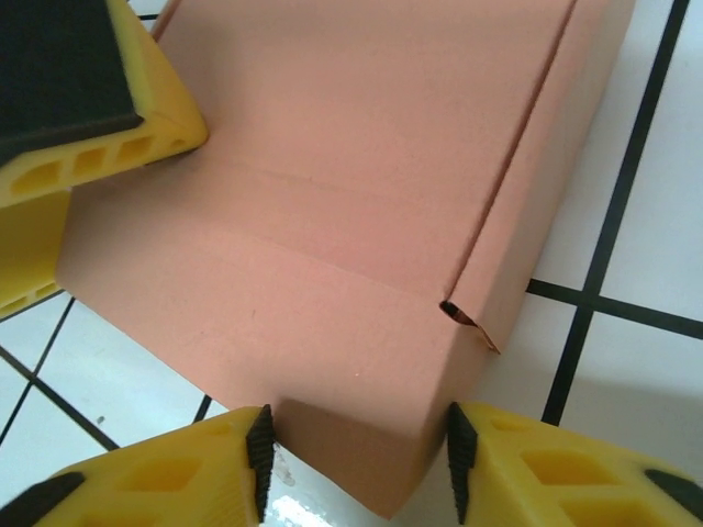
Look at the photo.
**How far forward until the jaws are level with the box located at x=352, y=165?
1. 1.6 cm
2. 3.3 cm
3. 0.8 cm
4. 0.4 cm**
2.

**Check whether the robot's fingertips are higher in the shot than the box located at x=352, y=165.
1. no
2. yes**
1.

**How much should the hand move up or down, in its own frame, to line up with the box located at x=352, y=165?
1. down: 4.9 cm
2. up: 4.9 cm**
2.

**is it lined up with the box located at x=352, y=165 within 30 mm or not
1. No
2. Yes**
1.

